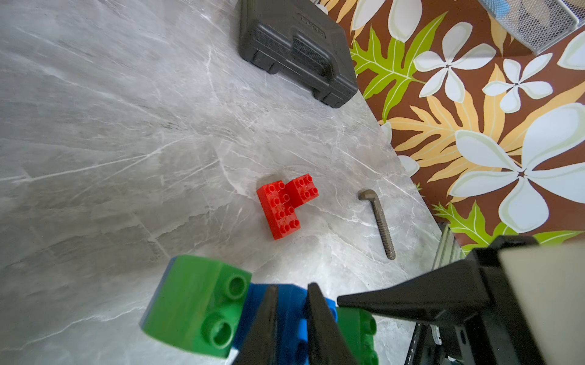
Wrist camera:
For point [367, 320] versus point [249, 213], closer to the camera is point [367, 320].
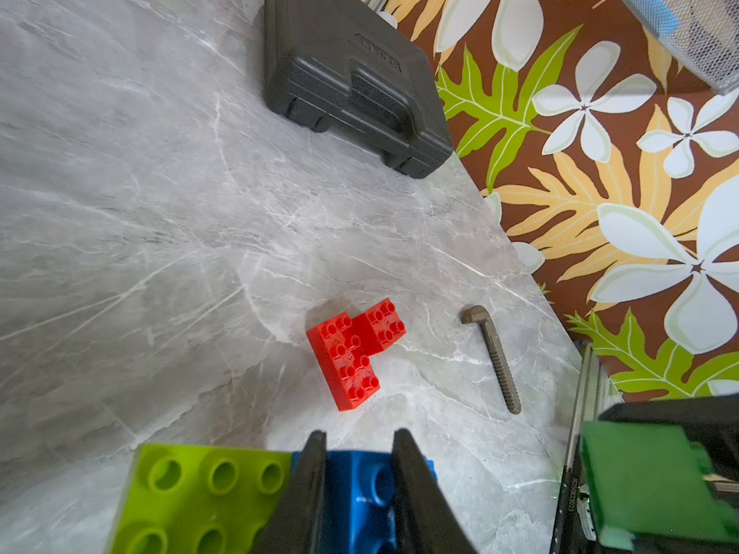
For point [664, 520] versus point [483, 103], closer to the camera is point [664, 520].
